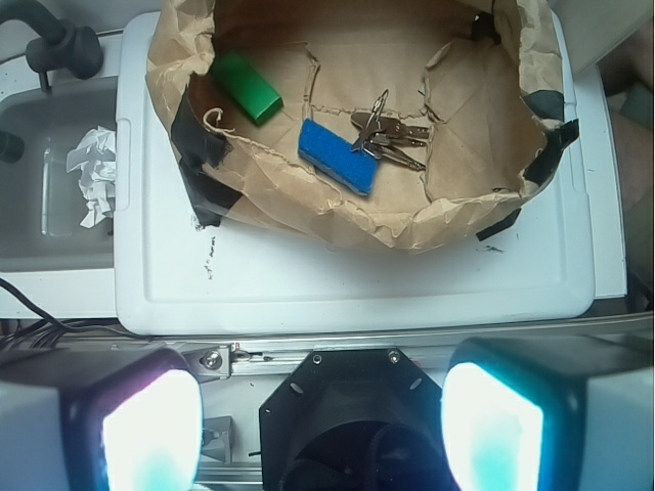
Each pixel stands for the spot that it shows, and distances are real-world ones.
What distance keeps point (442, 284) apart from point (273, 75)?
0.23 metres

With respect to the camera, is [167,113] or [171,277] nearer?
[167,113]

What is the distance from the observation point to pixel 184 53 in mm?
188

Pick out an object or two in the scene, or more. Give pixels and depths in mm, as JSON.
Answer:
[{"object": "blue block", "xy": [337, 157], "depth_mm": 266}, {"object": "green block", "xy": [245, 88], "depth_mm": 277}, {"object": "silver keys", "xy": [387, 134], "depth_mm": 283}, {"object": "white board", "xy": [359, 282], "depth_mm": 281}]

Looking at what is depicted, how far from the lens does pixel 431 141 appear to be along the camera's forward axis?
287 millimetres

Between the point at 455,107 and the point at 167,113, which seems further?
the point at 455,107

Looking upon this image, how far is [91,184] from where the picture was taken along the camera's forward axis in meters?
0.30

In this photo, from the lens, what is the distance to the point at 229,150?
0.17 m

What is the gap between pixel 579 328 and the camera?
27.5 centimetres

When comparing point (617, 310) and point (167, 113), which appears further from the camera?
point (617, 310)

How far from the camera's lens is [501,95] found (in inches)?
10.94

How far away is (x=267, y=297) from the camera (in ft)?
0.93

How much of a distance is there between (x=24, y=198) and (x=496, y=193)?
0.39m

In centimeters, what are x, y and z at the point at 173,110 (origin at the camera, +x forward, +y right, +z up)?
(17.0, -7.1, 7.2)

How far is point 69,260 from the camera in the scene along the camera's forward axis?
0.29 m

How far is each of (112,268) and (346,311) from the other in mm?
209

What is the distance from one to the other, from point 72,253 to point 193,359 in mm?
150

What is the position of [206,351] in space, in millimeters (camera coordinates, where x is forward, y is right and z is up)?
(280, -88, -84)
